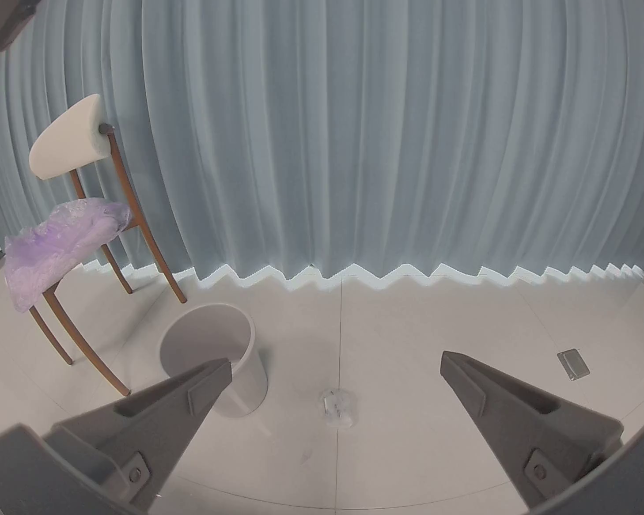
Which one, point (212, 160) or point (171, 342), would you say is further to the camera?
point (212, 160)

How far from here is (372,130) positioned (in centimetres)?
60.5

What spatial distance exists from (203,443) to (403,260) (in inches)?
33.93

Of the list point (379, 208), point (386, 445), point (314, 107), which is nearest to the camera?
point (386, 445)

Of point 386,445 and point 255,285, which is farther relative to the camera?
point 255,285

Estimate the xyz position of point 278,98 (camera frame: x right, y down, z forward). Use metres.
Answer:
(-0.128, -0.440, 0.554)

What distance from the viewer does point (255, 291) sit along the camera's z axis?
2.863 feet

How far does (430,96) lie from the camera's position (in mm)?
506

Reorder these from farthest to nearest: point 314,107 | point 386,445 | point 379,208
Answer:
1. point 379,208
2. point 314,107
3. point 386,445

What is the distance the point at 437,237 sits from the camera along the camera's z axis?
0.751 meters

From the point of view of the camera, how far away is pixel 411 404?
0.488m

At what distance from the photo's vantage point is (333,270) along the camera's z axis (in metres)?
0.880

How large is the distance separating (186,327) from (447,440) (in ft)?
2.206

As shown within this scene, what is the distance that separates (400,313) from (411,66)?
2.369 feet

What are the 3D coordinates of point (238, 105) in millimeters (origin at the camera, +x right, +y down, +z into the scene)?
(-264, -464, 608)

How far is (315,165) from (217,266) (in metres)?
0.615

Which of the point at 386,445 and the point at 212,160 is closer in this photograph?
the point at 386,445

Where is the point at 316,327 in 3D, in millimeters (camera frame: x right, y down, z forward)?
(-17, 226, 724)

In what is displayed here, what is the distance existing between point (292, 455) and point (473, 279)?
834mm

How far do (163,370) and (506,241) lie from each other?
106.4 centimetres

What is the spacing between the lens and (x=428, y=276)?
0.831 meters

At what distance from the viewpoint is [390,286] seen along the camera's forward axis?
814 millimetres

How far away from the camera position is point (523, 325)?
1.896 feet
